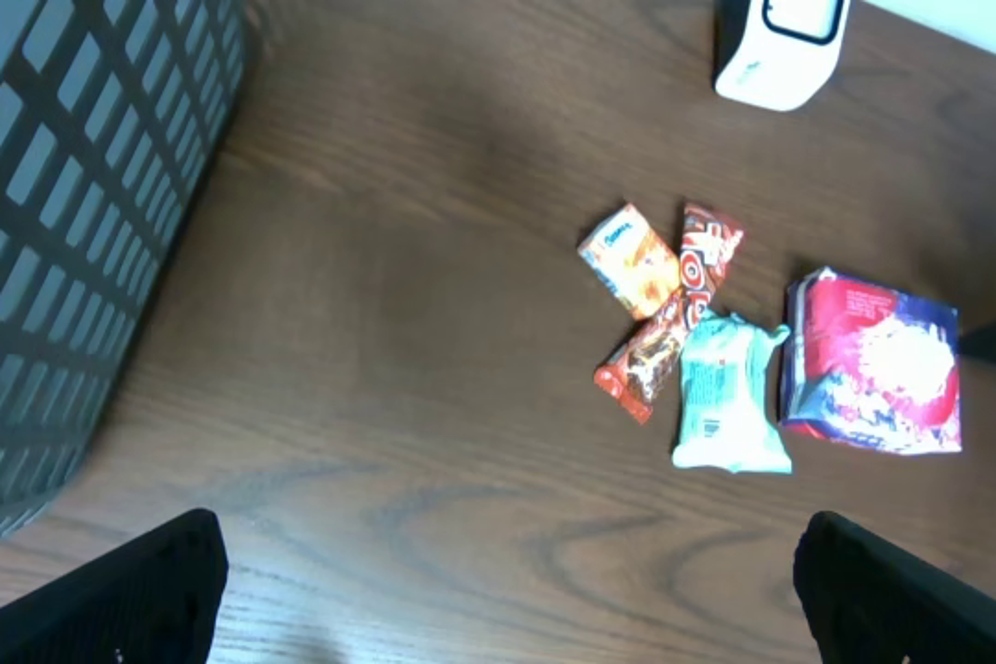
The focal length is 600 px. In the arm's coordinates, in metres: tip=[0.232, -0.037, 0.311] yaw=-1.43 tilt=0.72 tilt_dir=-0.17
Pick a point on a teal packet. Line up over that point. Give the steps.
Teal packet: at (729, 436)
Where the gripper would land: (379, 485)
Error right in the image ≈ 0.243 m
Error up in the image ≈ 0.036 m
Image right, in the arm's axes = (cos(yaw), sin(yaw)) = (cos(-1.43), sin(-1.43)) = (0.140, -0.990)
Image up, in the arm's axes = (-sin(yaw), cos(yaw)) = (0.990, 0.140)
Move = error right × image right + error up × image up = 0.243 × (0.140, -0.990) + 0.036 × (0.990, 0.140) = (0.070, -0.236) m
Goal = tip + move = (0.232, -0.037) + (0.070, -0.236) = (0.302, -0.273) m
Distance to move = √(0.070² + (-0.236)²) = 0.246 m
Lined up before moving (within 0.02 m)? 0.246 ≥ 0.02, so no
